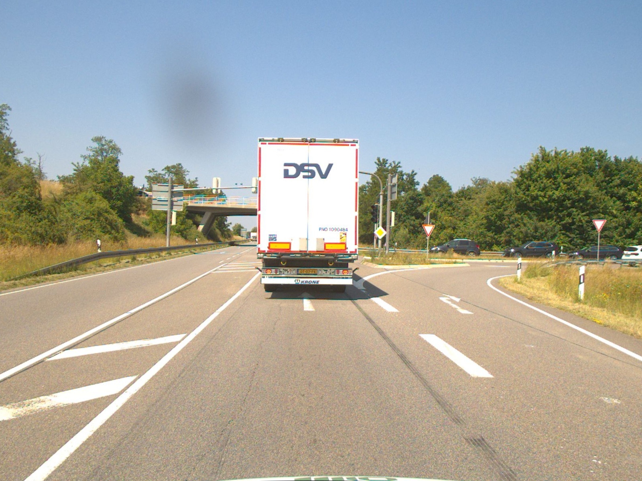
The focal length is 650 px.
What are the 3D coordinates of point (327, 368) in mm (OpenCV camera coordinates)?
(74, 1410, 7469)

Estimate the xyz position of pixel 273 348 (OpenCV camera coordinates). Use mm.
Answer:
(-653, 1408, 8846)

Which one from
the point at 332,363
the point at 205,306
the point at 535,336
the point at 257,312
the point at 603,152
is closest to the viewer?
the point at 332,363

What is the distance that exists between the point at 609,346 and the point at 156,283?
14226mm

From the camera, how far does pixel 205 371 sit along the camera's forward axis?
7187mm

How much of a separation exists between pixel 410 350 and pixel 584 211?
58.2m

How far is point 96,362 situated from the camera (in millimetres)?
7599

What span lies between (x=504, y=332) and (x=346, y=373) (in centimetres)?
445

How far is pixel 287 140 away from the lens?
53.2ft

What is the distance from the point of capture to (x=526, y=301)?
17020 millimetres

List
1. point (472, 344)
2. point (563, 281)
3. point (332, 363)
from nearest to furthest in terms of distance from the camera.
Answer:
point (332, 363), point (472, 344), point (563, 281)

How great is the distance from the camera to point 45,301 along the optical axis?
14.8 m

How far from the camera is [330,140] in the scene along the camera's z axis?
53.3 feet

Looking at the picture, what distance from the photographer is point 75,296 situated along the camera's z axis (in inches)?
634

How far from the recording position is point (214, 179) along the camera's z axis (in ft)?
188

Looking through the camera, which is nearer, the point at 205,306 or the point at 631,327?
the point at 631,327

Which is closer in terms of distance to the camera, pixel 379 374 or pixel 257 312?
pixel 379 374

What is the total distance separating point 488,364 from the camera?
315 inches

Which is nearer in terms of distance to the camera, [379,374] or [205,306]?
[379,374]

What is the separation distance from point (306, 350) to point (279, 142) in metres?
8.50

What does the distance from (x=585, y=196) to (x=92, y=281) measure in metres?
51.7

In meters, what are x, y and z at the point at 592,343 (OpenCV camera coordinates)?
(4.11, 1.49, 9.91)

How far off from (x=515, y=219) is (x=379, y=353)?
5924 centimetres
